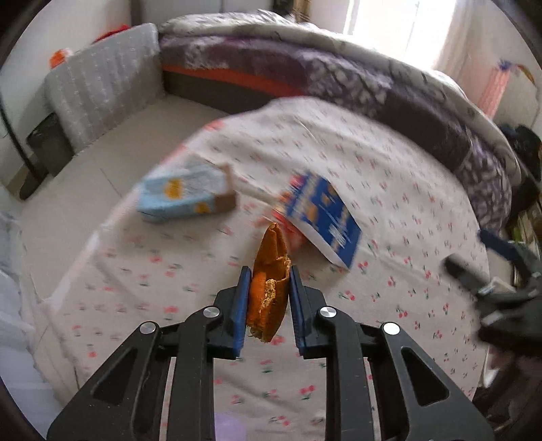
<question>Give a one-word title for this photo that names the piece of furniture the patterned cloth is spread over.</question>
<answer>Table</answer>
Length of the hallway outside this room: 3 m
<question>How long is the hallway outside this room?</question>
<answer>The hallway outside this room is 3 m long.</answer>
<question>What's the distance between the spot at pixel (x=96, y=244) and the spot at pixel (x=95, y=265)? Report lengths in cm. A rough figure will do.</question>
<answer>That's roughly 3 cm.</answer>
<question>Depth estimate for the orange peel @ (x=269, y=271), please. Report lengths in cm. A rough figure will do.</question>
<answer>Approximately 12 cm.</answer>
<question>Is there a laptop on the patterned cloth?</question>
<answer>No, there is no laptop on the cloth.</answer>
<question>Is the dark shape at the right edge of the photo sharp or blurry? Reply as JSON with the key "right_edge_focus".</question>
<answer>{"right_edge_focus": "blurry"}</answer>
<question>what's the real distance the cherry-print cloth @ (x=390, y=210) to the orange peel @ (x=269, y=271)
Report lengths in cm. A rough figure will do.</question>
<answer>They're about 24 cm apart.</answer>
